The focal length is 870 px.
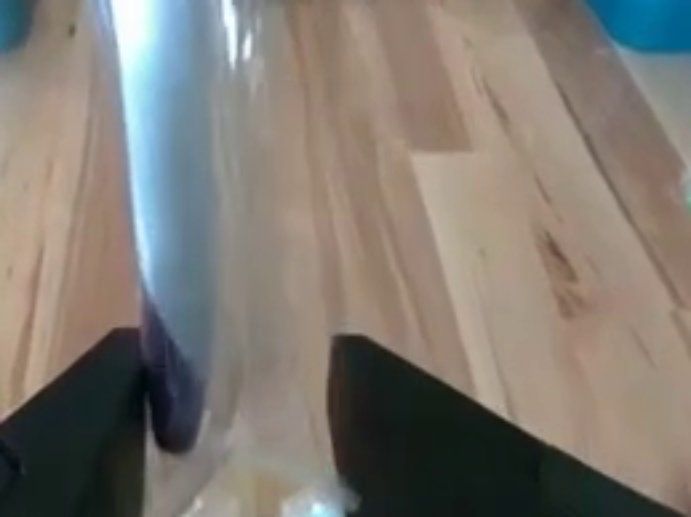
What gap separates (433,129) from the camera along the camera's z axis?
463 millimetres

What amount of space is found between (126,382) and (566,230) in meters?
0.36

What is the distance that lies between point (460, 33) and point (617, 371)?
9.48 inches

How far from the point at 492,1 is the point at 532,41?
0.151 ft

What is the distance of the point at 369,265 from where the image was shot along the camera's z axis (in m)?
0.39

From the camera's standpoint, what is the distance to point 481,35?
0.53 m

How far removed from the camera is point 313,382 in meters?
0.34

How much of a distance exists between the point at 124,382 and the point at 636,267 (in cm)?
35.5

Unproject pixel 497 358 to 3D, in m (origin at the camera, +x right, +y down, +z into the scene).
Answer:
(0.058, 0.040, 0.366)

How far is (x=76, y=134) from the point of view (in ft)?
1.40

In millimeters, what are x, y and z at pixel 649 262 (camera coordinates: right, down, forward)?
(130, 1, 415)

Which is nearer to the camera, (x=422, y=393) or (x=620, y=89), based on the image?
(x=422, y=393)

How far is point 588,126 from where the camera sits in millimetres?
478

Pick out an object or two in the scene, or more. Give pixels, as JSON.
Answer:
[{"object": "held toothbrush", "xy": [169, 67]}]

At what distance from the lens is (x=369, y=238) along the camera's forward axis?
1.324ft

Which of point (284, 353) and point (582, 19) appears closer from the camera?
point (284, 353)

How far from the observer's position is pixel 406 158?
0.45 m

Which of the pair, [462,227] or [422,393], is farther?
[462,227]
